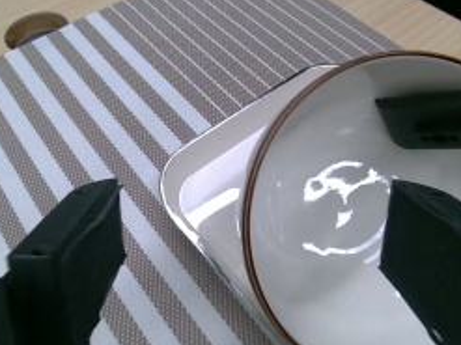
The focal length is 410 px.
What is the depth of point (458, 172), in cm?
16.7
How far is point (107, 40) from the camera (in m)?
0.305
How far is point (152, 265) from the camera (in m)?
0.209
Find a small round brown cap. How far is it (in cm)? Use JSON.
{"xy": [36, 28], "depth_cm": 31.7}
